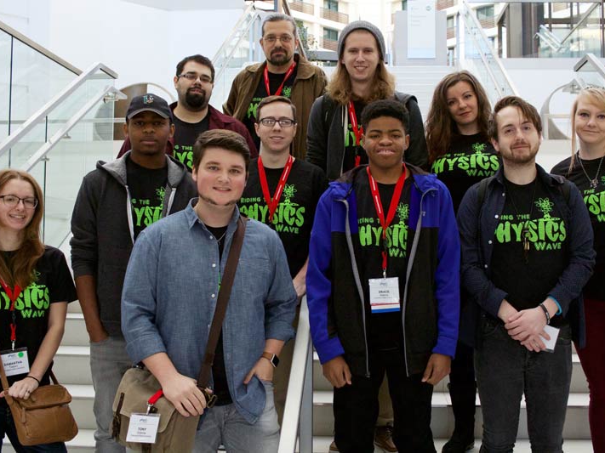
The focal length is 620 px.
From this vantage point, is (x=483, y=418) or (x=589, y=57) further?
(x=589, y=57)

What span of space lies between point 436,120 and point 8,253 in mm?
2218

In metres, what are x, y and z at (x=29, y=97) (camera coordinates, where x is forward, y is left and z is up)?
(5.52, 2.39, 1.13)

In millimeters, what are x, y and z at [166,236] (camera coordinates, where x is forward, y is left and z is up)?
(2337, 507, -38)

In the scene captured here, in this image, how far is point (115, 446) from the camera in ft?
8.90

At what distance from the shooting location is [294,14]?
4234cm

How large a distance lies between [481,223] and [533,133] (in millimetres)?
468

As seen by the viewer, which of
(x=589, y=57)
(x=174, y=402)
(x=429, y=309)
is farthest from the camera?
(x=589, y=57)

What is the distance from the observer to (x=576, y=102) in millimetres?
3136

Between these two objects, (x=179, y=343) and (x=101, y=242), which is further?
(x=101, y=242)

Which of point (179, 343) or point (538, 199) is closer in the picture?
point (179, 343)

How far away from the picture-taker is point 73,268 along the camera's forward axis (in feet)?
9.24

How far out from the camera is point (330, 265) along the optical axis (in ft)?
8.68

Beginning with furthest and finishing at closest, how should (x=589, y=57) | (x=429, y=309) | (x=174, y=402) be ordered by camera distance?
(x=589, y=57) > (x=429, y=309) > (x=174, y=402)

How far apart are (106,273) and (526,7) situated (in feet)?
51.1

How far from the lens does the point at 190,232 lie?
92.9 inches

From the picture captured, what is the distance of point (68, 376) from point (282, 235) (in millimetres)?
1865

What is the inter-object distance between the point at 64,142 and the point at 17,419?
3093mm

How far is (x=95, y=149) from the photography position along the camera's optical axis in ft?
18.9

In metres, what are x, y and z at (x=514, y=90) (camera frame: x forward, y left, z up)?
(6.03, -2.06, 1.33)

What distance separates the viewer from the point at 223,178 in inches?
93.3

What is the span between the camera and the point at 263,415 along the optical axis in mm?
2330

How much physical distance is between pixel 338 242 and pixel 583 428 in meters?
1.84
